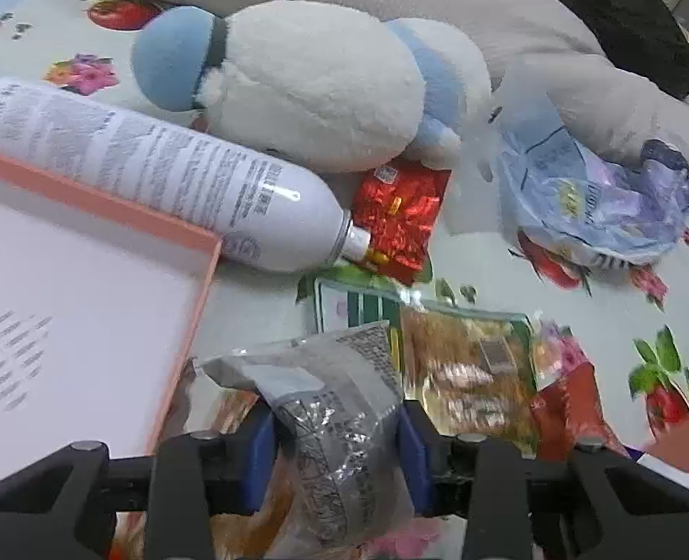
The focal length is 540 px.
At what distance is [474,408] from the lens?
0.971ft

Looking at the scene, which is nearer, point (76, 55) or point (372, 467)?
point (372, 467)

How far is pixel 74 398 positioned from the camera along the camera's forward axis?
22.0cm

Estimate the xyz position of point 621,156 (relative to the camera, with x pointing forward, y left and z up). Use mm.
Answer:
(532, -306, 137)

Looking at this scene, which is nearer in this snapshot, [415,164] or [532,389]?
[532,389]

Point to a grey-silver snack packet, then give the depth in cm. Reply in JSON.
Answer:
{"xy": [334, 404], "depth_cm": 13.8}

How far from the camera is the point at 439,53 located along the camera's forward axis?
1.167 ft

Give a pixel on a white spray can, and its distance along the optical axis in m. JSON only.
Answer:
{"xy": [154, 180], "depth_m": 0.257}

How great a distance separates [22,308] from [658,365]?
45.6 cm

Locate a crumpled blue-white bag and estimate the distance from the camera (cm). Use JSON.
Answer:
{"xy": [594, 195], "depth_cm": 45.5}

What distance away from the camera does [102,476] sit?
8.4 centimetres

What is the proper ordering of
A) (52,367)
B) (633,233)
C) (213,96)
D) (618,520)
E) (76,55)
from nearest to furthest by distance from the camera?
(618,520), (52,367), (213,96), (76,55), (633,233)

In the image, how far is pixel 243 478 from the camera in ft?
0.32

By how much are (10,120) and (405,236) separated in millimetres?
250

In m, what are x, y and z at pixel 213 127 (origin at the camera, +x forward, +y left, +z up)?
(0.292, 0.074, 0.087)

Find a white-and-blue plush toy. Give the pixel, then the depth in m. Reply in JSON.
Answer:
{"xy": [319, 86], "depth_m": 0.278}

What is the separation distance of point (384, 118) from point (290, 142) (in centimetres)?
5.6

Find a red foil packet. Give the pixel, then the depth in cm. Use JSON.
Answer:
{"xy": [399, 216], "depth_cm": 35.8}

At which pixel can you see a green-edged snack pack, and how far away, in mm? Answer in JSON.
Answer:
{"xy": [457, 368], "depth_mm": 308}

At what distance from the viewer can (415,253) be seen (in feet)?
1.12

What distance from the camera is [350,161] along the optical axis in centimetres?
31.0

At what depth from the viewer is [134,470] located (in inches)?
3.56

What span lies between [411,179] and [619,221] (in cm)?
21.2
